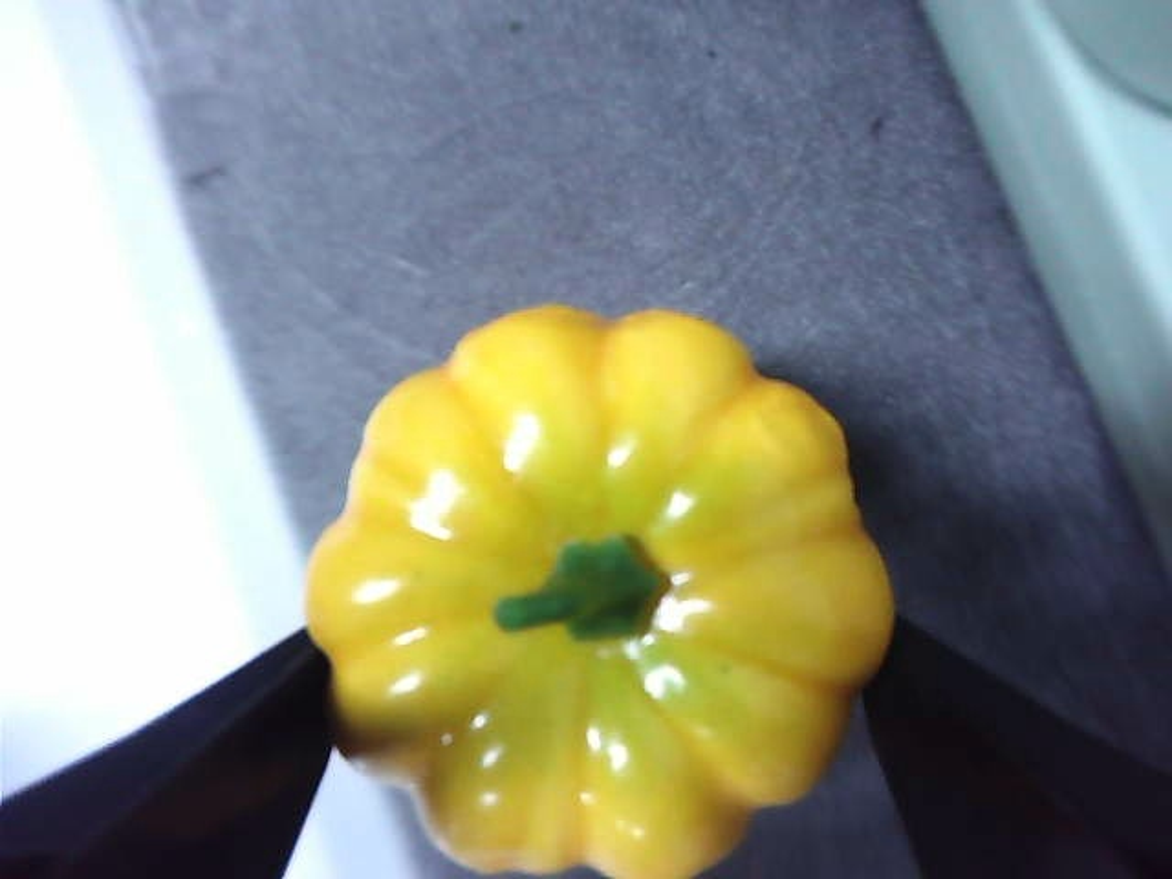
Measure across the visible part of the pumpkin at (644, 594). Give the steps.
Physical size ≈ 7.1 cm
Edges: (308, 577), (893, 607)
Size in the image = sqrt((893 - 308)^2 + (607 - 577)^2) = 586 px
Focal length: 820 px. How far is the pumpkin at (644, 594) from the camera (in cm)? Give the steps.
Depth = focal length * physical size / size in the image = 820 * 7.1 / 586 = 9.9 cm
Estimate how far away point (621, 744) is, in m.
0.091
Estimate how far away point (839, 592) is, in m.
0.094
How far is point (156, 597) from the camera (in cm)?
17.6
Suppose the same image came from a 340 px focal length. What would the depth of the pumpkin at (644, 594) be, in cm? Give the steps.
Depth = focal length * physical size / size in the image = 340 * 7.1 / 586 = 4.1 cm
